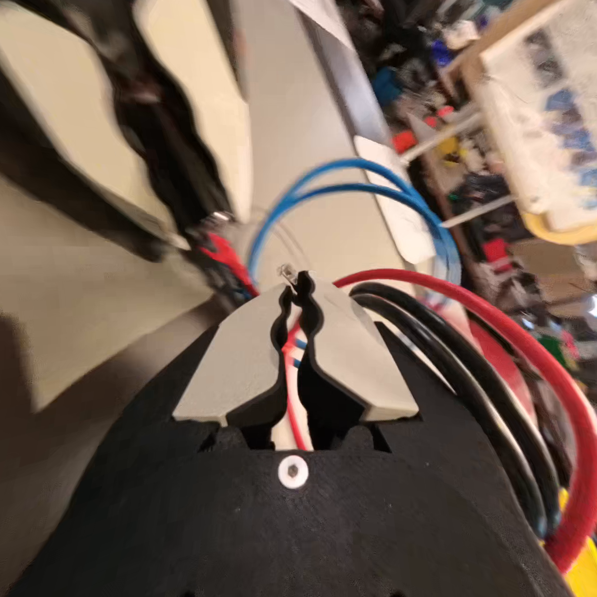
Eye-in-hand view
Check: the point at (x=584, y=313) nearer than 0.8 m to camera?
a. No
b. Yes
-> a
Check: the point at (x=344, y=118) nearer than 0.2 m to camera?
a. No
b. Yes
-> a
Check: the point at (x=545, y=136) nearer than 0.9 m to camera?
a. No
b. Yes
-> b
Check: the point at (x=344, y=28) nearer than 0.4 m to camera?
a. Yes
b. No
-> b
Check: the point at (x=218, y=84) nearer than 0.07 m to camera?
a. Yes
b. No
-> b
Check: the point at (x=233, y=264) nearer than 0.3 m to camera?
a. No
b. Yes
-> b
